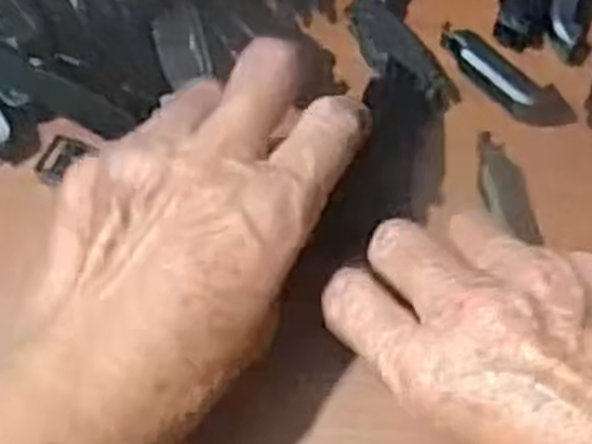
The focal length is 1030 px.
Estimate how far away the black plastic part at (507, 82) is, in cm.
38.9
